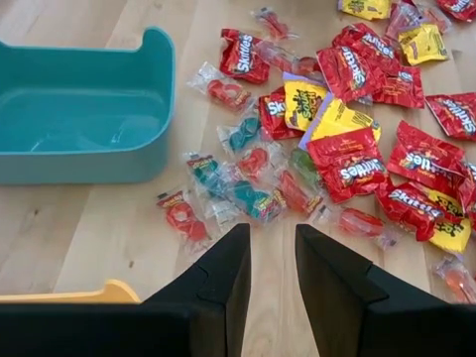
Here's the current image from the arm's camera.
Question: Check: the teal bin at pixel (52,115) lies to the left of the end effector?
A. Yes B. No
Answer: A.

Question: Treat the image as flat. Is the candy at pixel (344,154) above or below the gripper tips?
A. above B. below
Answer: A.

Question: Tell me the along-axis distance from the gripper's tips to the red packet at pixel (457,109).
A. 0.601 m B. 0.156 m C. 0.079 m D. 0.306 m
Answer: D.

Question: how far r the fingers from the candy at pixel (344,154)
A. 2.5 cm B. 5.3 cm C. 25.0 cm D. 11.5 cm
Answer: C.

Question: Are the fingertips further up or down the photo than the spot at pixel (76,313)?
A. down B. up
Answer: B.

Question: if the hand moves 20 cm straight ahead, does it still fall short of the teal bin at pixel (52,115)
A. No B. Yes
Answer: B.

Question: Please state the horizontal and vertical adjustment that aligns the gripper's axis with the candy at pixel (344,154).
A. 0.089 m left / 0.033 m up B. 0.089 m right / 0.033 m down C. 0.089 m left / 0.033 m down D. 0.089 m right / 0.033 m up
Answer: B.

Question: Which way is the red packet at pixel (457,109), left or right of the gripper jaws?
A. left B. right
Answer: B.

